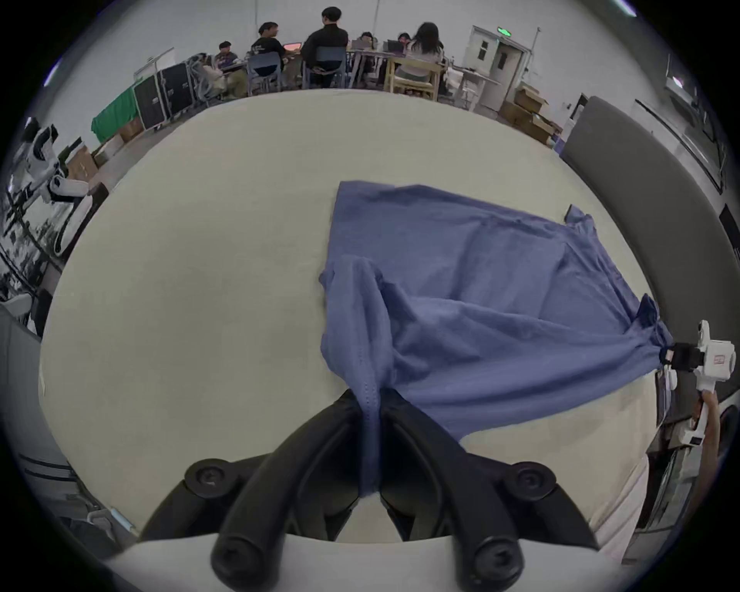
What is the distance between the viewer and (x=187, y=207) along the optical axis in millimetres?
300

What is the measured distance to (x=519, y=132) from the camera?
2.602 ft

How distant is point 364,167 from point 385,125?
0.257 meters

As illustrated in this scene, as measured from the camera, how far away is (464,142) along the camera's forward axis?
1.609ft

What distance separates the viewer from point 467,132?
21.90 inches

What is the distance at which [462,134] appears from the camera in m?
0.531

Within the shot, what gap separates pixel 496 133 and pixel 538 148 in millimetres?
323

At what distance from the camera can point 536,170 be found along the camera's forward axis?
1.667 feet

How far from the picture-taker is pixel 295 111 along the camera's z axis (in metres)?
0.515

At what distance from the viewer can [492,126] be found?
0.698 metres

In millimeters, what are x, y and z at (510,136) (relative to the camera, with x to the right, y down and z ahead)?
(635, -730, 680)

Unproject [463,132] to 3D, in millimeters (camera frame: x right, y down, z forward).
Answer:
(305, -543, 546)

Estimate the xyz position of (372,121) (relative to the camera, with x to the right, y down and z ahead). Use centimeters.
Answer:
(0.5, -49.3, 48.6)

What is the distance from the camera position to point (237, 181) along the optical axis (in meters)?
0.326
